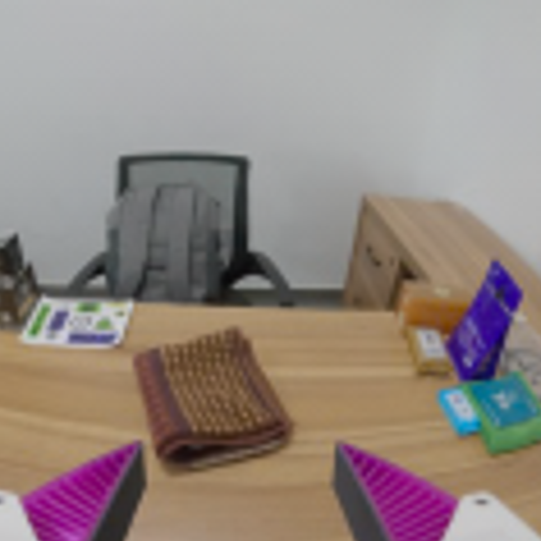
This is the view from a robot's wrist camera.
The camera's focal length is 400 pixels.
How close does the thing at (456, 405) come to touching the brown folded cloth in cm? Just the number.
24.4
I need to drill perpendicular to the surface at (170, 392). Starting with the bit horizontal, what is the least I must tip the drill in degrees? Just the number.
77
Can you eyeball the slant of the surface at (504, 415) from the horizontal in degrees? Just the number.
3
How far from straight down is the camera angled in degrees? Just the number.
60
